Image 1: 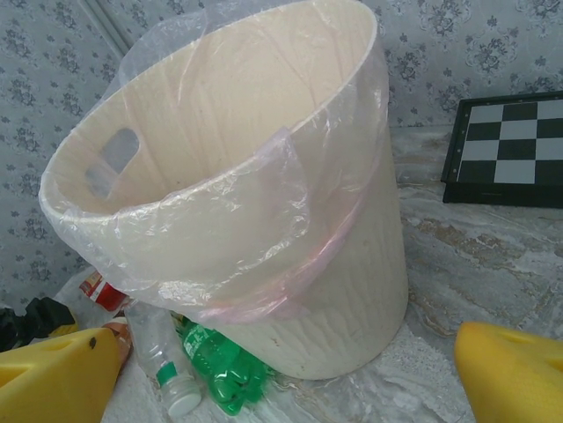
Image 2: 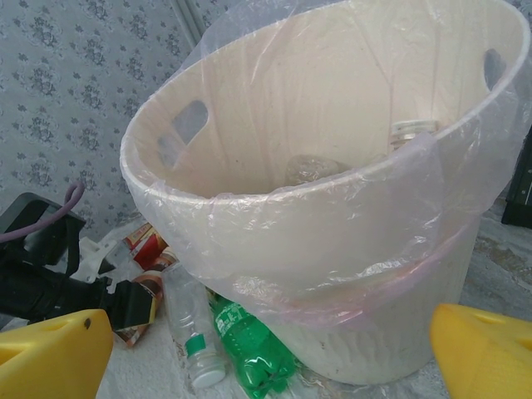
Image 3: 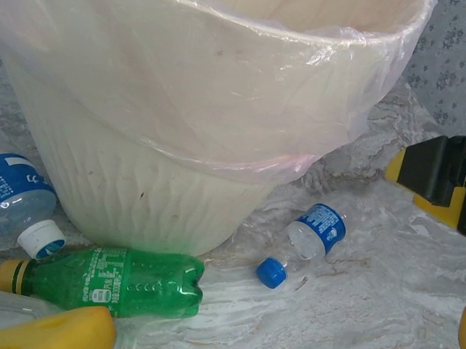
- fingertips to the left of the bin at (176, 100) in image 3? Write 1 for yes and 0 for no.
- 0
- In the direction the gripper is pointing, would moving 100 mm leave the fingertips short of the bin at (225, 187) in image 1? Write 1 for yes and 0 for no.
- 0
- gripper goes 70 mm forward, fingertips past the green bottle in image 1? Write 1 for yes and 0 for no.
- 0
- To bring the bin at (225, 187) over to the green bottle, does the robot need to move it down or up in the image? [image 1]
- Down
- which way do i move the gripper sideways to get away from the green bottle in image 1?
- Right
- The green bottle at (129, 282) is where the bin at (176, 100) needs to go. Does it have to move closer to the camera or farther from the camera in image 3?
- Farther
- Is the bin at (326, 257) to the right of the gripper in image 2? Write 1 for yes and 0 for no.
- 1
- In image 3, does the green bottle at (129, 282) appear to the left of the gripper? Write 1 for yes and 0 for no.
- 1
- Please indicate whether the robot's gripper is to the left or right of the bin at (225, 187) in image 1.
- Right
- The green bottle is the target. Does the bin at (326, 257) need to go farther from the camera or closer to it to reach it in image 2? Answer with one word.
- Farther
